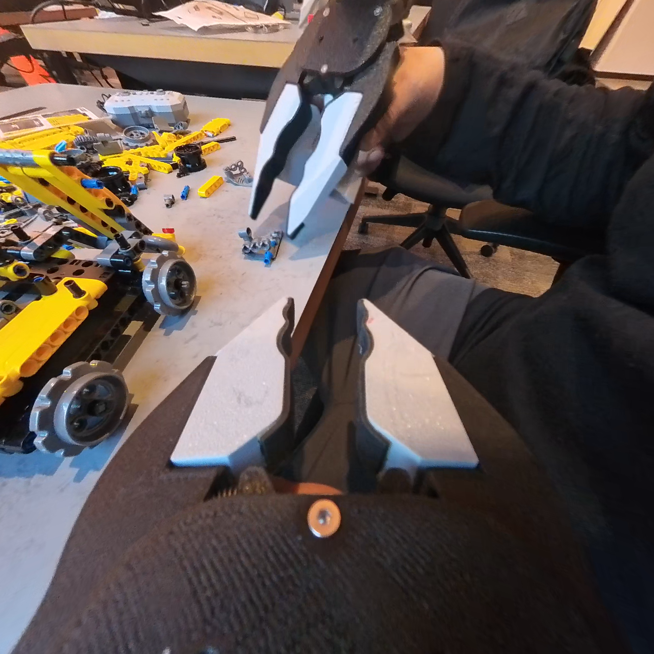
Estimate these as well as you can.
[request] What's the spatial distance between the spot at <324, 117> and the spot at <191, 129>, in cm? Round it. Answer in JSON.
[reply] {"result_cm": 34}
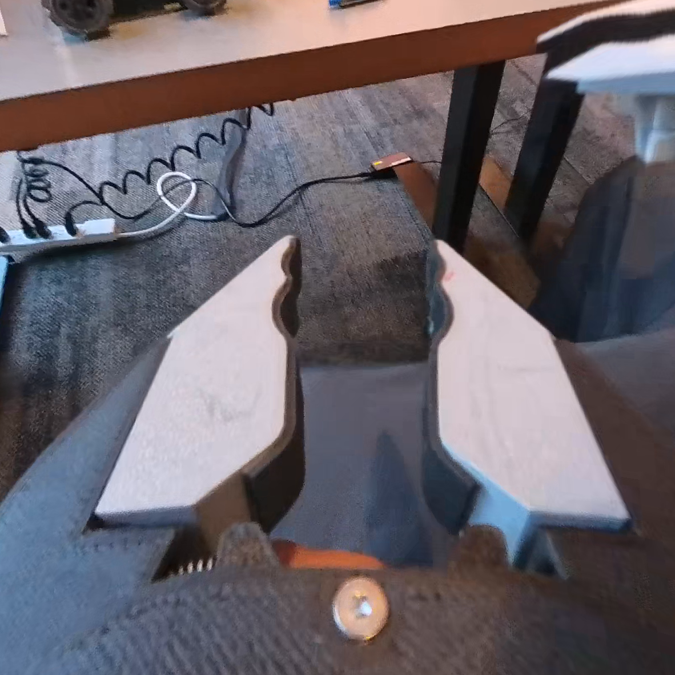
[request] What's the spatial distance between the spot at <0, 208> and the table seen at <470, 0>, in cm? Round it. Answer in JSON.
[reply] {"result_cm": 137}
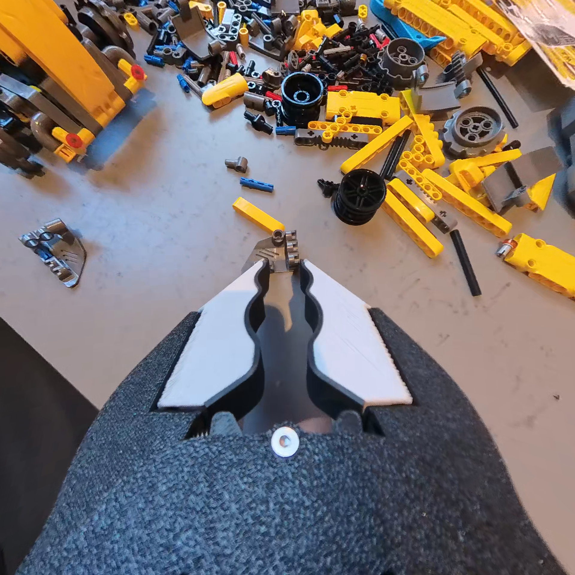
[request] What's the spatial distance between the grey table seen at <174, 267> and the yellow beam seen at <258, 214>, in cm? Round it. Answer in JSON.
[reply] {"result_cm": 7}
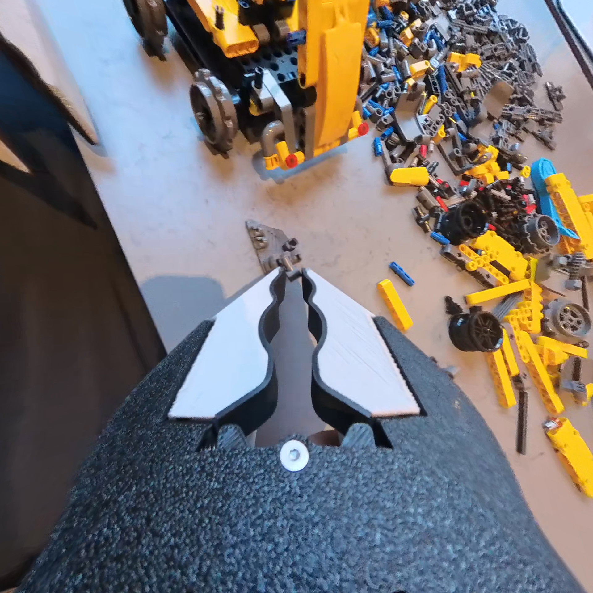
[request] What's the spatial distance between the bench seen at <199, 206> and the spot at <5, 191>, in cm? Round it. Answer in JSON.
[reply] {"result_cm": 16}
